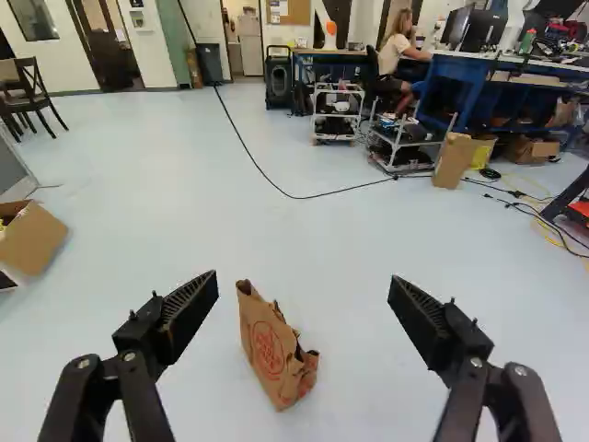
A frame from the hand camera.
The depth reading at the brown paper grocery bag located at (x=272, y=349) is 77 cm.
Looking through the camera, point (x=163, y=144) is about 278 cm away.
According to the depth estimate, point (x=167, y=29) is 474 cm from the camera.
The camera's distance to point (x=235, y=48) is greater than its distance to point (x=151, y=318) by 595 cm.
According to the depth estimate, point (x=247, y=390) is 85 cm from the camera.
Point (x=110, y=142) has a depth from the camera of 282 cm.
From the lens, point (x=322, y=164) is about 242 cm away.
